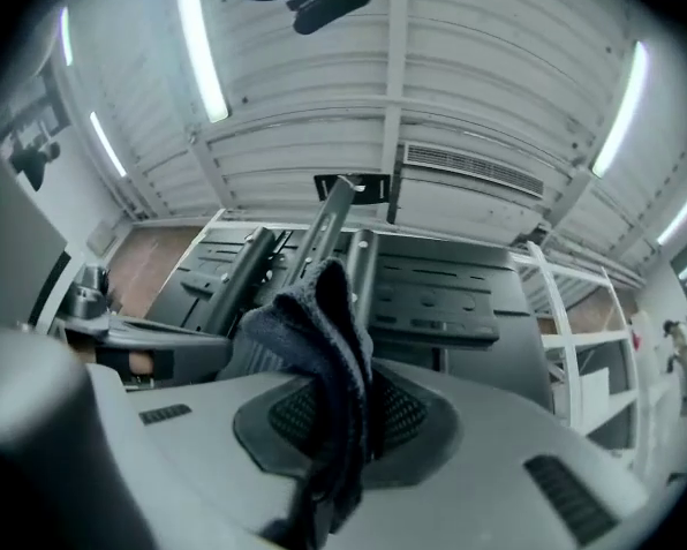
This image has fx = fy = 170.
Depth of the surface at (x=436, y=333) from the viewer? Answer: 0.217 meters
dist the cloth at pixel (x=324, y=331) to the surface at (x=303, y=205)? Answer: 2.189 meters
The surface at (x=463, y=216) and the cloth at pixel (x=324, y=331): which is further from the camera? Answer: the surface at (x=463, y=216)
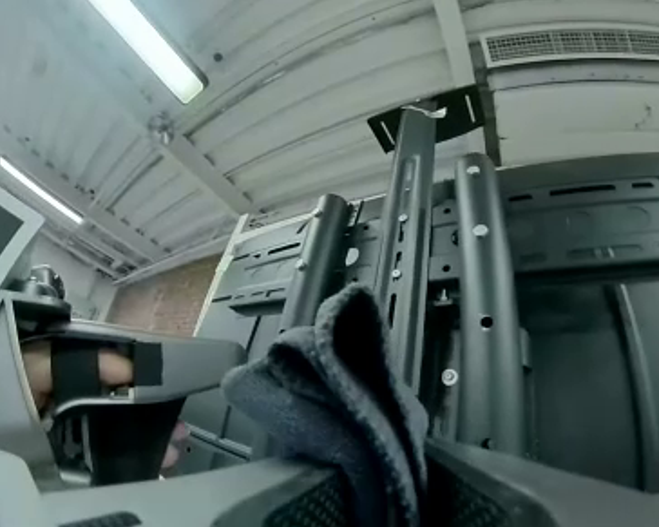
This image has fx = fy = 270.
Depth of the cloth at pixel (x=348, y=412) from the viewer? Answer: 0.066 meters
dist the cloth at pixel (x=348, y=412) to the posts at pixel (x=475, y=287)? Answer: 0.184 meters
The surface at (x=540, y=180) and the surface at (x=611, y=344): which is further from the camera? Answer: the surface at (x=540, y=180)
